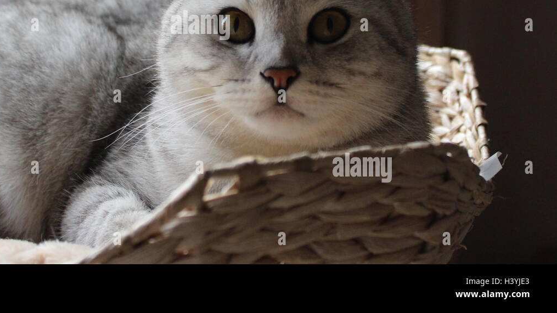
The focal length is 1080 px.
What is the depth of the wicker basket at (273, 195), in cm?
48.9
